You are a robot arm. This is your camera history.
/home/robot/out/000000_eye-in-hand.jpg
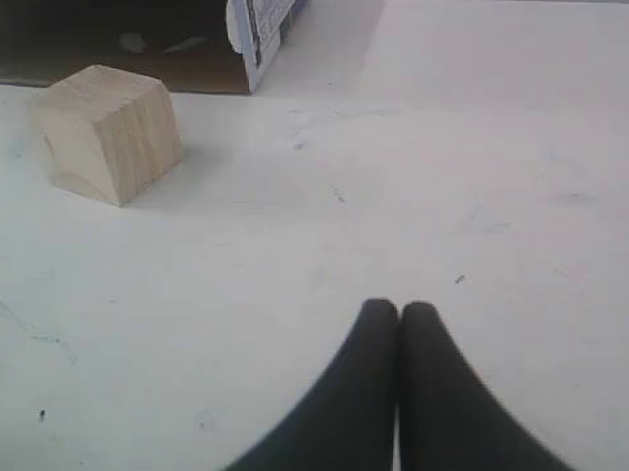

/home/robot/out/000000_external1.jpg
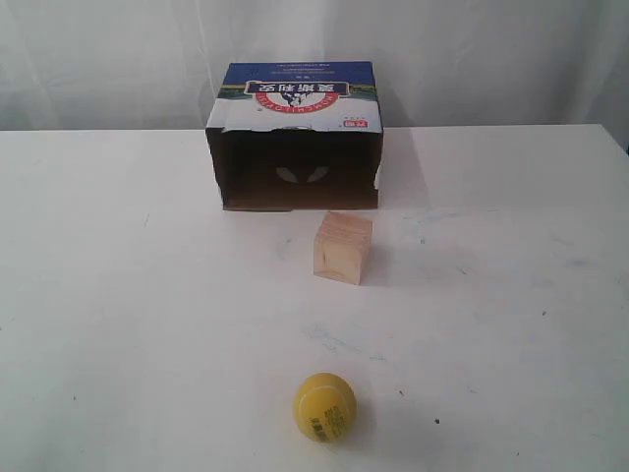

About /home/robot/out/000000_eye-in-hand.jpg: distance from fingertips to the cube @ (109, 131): 31.0 cm.
